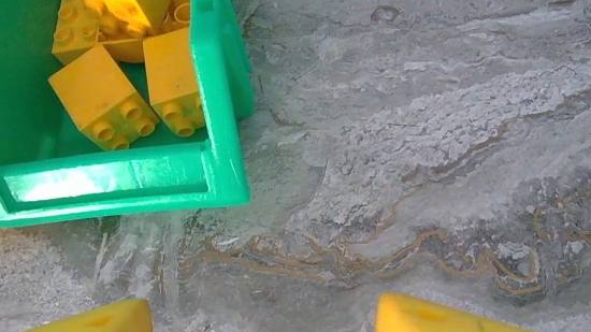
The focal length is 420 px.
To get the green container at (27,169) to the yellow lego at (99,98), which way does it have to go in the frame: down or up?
up

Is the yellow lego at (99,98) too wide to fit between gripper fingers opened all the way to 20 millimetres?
yep

